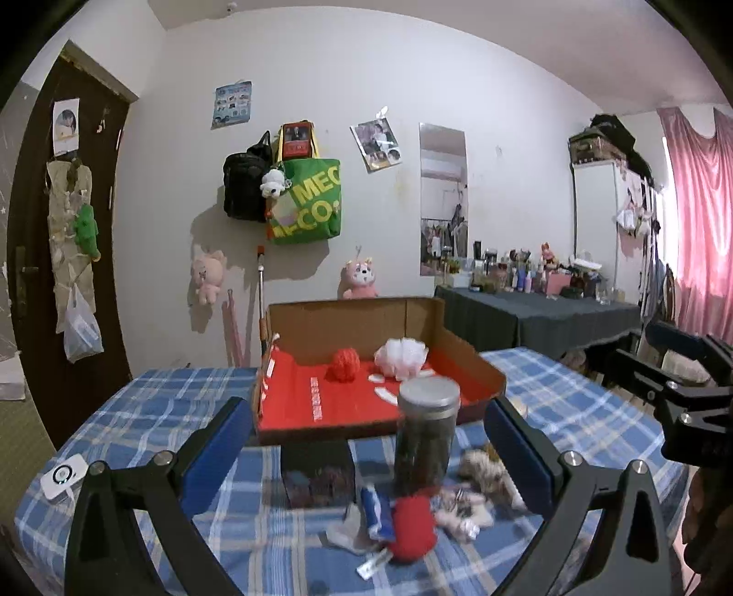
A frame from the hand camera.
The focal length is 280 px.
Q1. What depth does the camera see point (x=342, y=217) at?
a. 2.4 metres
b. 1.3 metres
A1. b. 1.3 metres

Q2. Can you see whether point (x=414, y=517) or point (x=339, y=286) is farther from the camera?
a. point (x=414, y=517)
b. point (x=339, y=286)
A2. b. point (x=339, y=286)

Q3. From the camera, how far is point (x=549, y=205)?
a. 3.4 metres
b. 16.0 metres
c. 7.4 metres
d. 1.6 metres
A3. d. 1.6 metres

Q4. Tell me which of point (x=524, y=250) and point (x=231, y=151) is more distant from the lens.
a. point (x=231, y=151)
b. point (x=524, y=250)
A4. b. point (x=524, y=250)

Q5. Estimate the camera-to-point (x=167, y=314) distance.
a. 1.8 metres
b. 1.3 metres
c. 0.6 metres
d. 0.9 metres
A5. b. 1.3 metres

